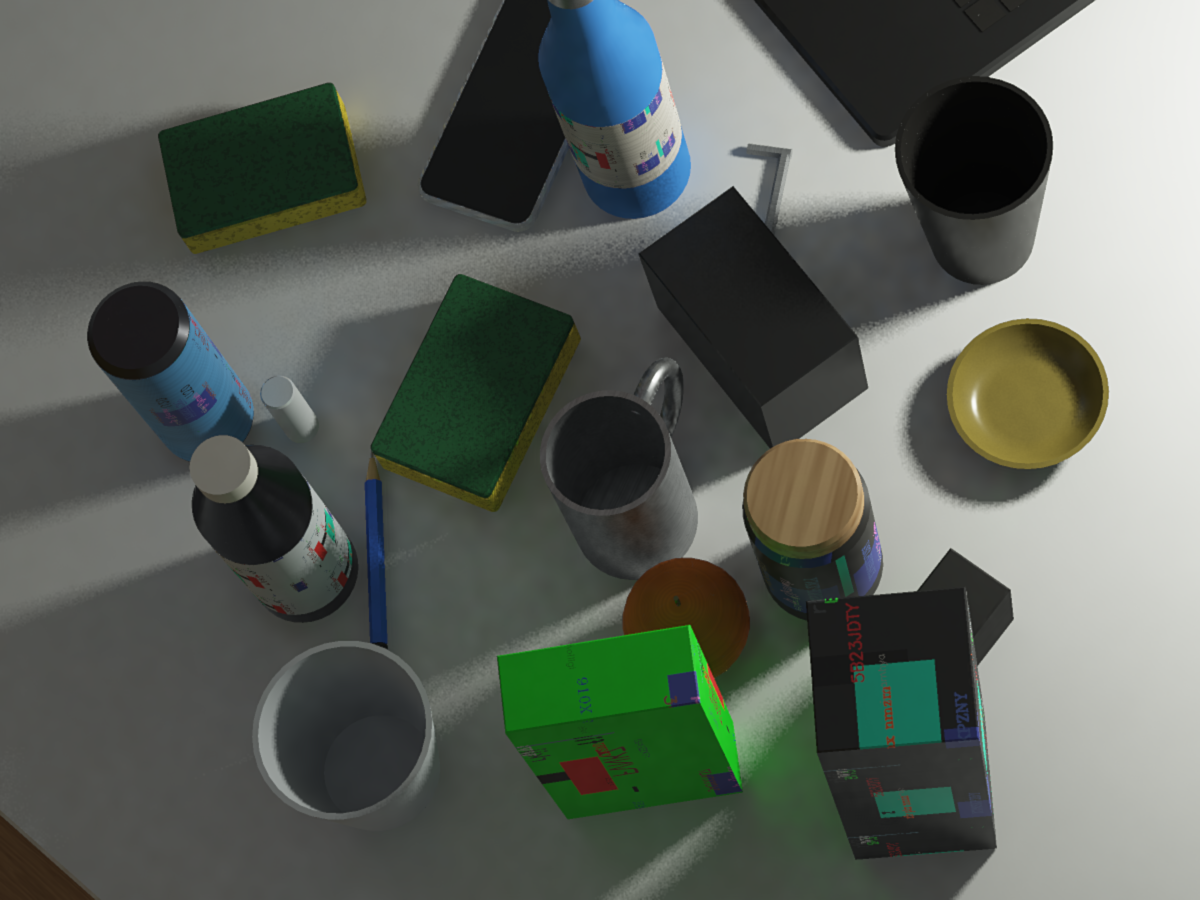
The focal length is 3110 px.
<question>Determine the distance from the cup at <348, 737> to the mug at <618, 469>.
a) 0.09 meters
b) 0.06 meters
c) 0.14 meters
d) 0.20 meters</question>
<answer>d</answer>
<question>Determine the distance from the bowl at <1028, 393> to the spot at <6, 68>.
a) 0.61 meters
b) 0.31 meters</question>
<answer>a</answer>
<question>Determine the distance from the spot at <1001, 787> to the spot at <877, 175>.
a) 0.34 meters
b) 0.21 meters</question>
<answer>a</answer>
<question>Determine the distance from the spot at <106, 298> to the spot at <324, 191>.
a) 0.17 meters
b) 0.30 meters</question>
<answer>a</answer>
